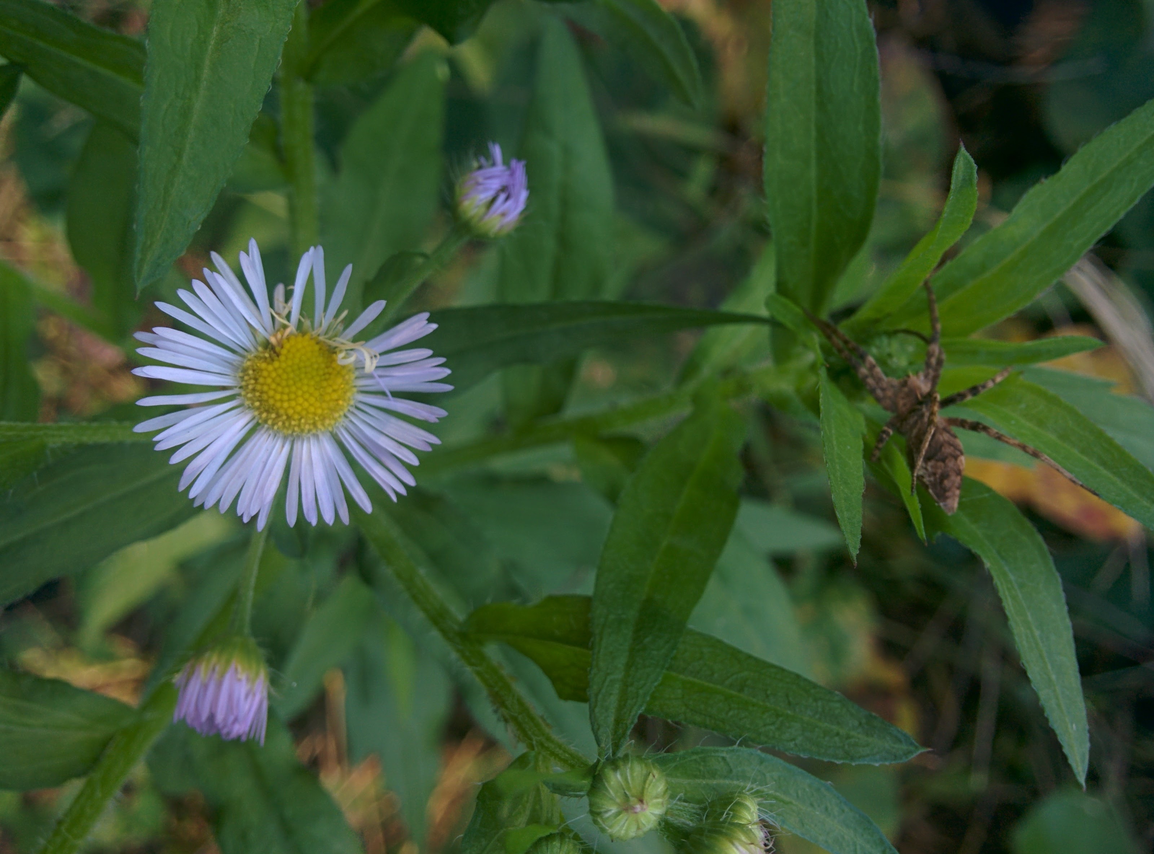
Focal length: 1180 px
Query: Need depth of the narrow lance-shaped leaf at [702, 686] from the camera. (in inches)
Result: Roughly 2.8 in.
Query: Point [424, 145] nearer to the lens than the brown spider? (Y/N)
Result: N.
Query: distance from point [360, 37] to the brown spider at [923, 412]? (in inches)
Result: Roughly 1.7 in.
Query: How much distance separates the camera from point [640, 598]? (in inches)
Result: Roughly 2.8 in.
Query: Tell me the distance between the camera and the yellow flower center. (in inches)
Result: Roughly 3.0 in.
